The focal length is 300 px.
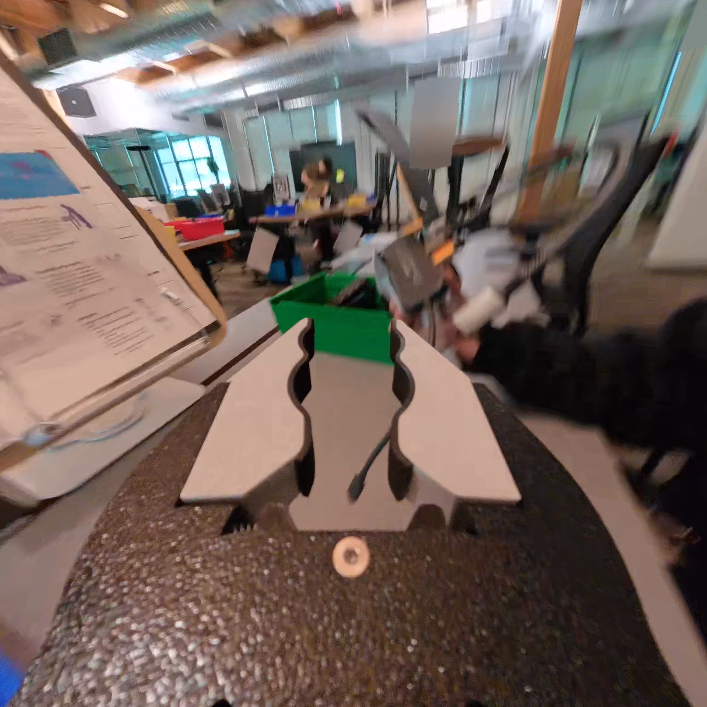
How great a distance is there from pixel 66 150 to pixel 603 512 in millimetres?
748

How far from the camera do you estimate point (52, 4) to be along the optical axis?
3788 millimetres

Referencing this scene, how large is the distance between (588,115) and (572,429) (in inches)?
280.83

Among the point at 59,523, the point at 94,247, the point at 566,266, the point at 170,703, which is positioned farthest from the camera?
the point at 566,266

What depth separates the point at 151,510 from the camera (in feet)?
0.20

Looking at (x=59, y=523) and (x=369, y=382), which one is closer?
(x=59, y=523)

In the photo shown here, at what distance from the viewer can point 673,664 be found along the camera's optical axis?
192 millimetres

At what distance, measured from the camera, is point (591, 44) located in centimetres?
442.9

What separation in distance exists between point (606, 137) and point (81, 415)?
2124 millimetres

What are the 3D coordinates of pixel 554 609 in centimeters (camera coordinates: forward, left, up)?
(4.4, -3.0, -3.8)

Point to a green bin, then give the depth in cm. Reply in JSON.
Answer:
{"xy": [336, 333], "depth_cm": 54.4}

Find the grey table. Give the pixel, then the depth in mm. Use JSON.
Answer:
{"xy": [573, 516], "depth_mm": 60}

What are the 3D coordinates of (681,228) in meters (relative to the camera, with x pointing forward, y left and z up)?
(2.917, -3.229, 1.226)

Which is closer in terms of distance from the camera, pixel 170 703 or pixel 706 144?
pixel 170 703

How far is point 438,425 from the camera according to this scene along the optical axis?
0.262 ft

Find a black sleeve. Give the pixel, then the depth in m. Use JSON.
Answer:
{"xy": [573, 367], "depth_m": 0.366}

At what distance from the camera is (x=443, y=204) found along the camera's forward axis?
190.48 inches

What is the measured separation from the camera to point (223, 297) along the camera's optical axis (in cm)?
347.2

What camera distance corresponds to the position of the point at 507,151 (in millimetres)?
2428

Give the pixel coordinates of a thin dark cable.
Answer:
(357, 486)

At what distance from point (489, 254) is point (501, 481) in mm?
1329
